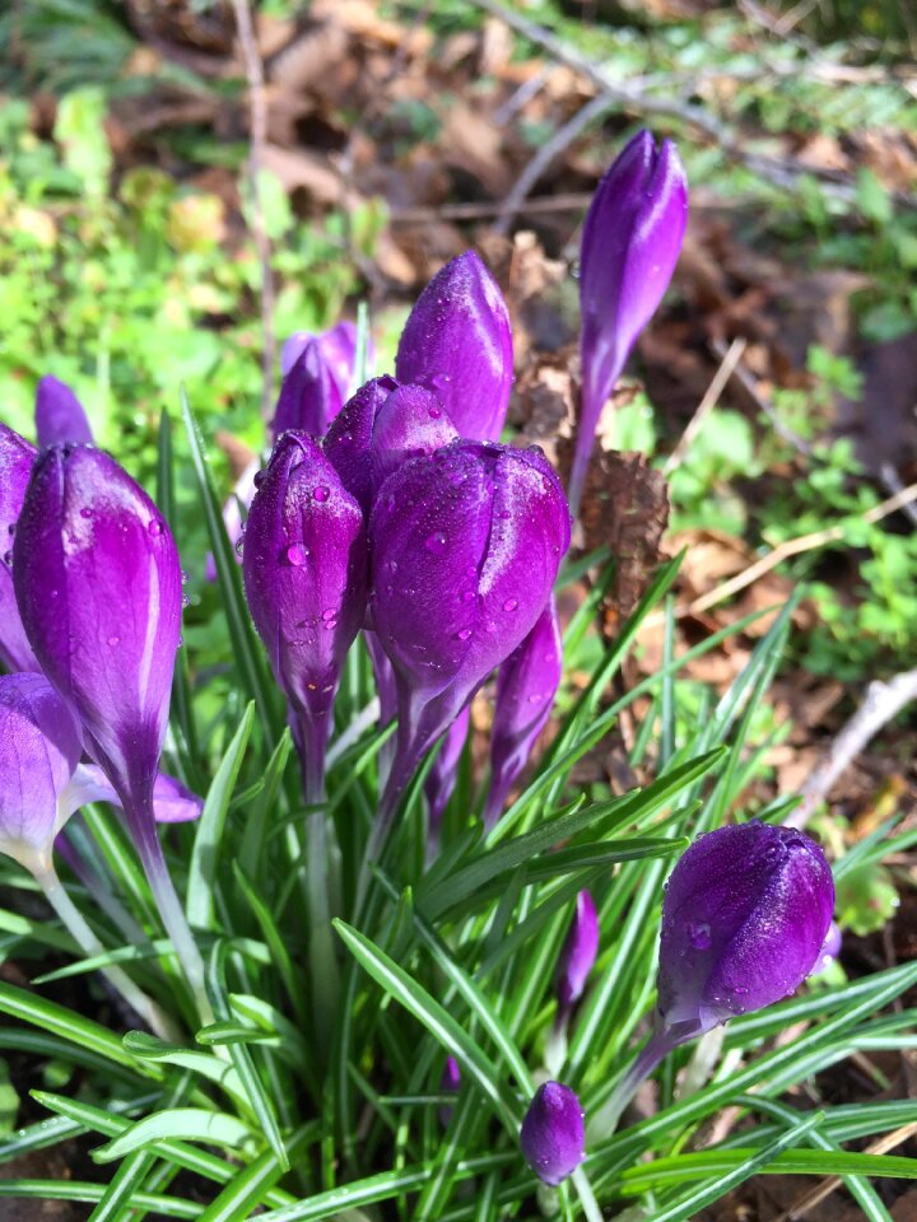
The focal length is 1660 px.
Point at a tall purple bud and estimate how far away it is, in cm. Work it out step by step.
Position in the image: (110, 633)
Endpoints: (69, 449), (206, 1020)
Size in pixels = √((206 − 69)² + (1020 − 449)²) = 587 px
Real size ≈ 8.3 cm
Depth = focal length × real size ÷ size in pixels = 1660 × 8.3 ÷ 587 = 23.5 cm
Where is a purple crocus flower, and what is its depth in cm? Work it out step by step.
Position in the image: (457, 579)
Endpoints: (385, 824), (499, 446)
Size in pixels = √((499 − 385)² + (824 − 446)²) = 395 px
Real size ≈ 5.7 cm
Depth = focal length × real size ÷ size in pixels = 1660 × 5.7 ÷ 395 = 24.0 cm
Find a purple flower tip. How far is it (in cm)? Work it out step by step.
Position in the image: (740, 923)
Endpoints: (676, 1032), (796, 831)
Size in pixels = √((796 − 676)² + (1032 − 831)²) = 234 px
Real size ≈ 3.5 cm
Depth = focal length × real size ÷ size in pixels = 1660 × 3.5 ÷ 234 = 24.8 cm
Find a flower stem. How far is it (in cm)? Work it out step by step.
Position in the image: (97, 950)
Endpoints: (35, 870), (170, 1039)
Size in pixels = √((170 − 35)² + (1039 − 870)²) = 216 px
Real size ≈ 3.8 cm
Depth = focal length × real size ÷ size in pixels = 1660 × 3.8 ÷ 216 = 29.2 cm
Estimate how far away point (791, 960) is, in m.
0.247
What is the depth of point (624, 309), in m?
0.316
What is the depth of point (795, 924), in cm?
24.5
